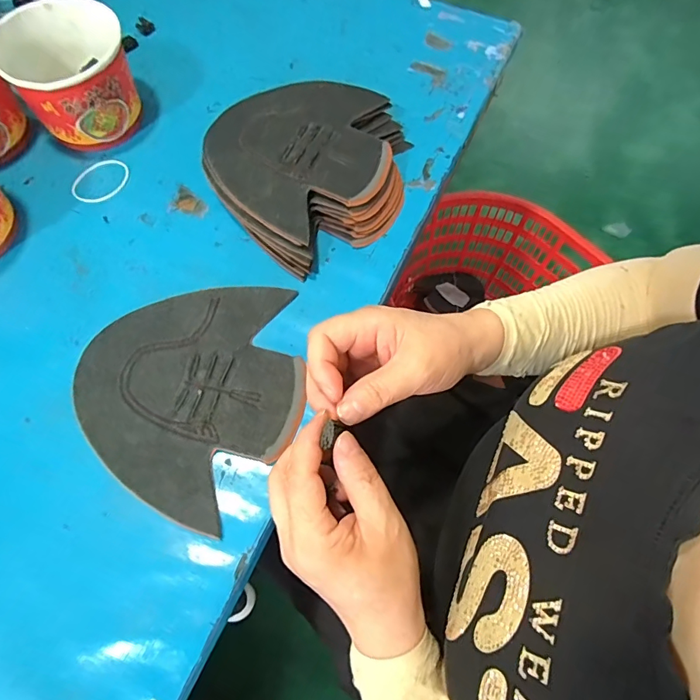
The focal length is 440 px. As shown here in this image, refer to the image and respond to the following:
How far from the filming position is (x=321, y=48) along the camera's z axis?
546 millimetres

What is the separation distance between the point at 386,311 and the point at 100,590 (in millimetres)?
271

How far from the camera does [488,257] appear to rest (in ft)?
4.063

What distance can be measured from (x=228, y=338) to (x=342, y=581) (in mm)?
216

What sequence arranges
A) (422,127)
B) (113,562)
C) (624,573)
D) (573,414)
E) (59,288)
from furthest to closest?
(422,127), (59,288), (113,562), (573,414), (624,573)

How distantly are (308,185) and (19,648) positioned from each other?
1.330ft

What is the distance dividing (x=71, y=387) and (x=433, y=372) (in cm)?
28.6

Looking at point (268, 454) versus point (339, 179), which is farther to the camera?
point (339, 179)

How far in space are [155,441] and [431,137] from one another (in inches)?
16.18

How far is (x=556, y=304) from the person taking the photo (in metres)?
0.325

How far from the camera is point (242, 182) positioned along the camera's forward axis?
40.3 centimetres

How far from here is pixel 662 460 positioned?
0.624 ft

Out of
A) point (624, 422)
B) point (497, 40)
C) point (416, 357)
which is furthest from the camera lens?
point (497, 40)

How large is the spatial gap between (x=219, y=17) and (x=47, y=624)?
0.667 meters

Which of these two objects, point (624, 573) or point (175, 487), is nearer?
point (624, 573)

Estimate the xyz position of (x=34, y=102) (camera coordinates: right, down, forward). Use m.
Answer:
(-0.292, -0.229, 0.408)

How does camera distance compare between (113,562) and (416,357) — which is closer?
(416,357)

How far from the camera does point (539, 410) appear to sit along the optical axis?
25.3 centimetres

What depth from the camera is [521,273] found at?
123.8 centimetres

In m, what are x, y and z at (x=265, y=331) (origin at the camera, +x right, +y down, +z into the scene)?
(-0.072, -0.015, 0.375)

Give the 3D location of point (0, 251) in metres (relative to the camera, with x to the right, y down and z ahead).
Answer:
(-0.319, -0.090, 0.399)

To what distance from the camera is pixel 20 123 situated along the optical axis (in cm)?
45.4

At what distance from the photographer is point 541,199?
1592 mm
